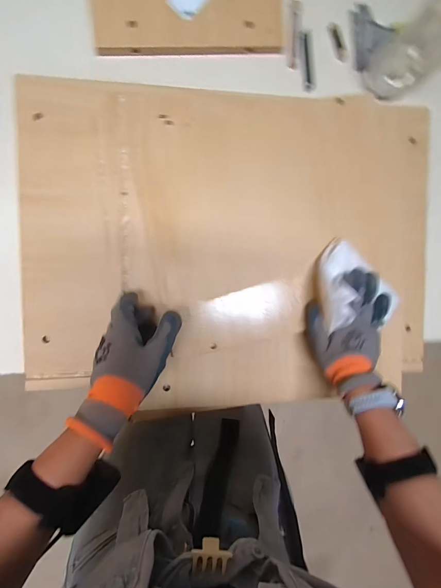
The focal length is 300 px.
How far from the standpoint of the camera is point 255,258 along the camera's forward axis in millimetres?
449

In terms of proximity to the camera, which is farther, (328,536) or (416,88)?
(328,536)

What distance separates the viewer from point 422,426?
189.3cm

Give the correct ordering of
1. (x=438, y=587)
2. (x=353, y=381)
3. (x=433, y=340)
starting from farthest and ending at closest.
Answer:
(x=433, y=340) > (x=353, y=381) > (x=438, y=587)

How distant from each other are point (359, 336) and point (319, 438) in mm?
1021

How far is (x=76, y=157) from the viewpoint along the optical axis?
1.435 ft

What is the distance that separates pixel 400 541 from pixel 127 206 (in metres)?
0.51

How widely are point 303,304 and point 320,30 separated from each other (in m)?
0.47

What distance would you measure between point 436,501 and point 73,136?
0.63 meters

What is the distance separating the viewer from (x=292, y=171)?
44.9 centimetres

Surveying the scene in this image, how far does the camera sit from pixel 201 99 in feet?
1.39

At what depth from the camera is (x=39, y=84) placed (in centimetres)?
43.8

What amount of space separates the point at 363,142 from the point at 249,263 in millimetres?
257

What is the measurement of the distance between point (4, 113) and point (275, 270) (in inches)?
18.95

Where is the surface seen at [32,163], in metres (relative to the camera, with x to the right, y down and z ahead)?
(-0.274, -0.189, 0.435)

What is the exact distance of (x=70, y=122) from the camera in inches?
17.45

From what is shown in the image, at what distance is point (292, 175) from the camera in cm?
44.9

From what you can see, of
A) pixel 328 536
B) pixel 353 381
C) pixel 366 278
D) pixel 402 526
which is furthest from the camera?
pixel 328 536

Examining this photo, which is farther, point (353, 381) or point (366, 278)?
point (366, 278)

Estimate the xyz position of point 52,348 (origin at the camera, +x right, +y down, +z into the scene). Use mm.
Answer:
(-267, 87, 474)

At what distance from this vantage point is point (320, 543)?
46.10 inches

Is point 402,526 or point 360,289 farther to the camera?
point 360,289

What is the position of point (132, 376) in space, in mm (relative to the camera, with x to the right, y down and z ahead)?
(-97, 91, 329)
